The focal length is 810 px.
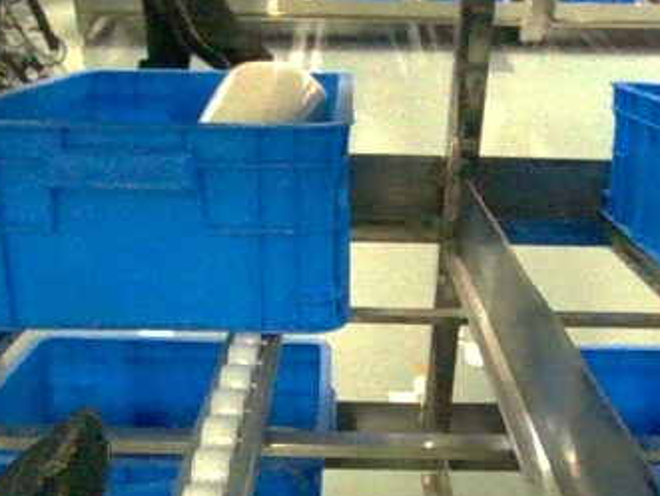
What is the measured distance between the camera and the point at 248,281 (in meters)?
0.617

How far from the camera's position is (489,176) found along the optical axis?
99.4 cm

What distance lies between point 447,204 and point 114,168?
1.645ft

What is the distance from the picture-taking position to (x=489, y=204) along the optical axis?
3.302 ft

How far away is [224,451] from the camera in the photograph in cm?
49.4

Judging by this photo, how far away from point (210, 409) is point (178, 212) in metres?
0.146

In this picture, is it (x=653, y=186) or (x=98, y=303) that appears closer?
(x=98, y=303)

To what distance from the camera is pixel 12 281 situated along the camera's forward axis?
2.034 feet

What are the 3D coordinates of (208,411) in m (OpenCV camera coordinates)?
(-0.082, 0.112, 0.553)

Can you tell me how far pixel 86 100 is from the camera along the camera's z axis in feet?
3.062

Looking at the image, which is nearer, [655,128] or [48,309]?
[48,309]

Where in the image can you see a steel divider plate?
(557, 399)

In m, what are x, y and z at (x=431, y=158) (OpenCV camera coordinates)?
(0.130, -0.114, 1.021)

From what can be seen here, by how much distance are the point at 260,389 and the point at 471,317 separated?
28.2 centimetres

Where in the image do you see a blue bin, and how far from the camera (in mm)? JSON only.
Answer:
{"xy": [130, 210], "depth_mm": 595}

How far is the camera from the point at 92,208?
1.953ft

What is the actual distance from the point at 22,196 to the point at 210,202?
13.5 cm

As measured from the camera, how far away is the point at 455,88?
0.938 m
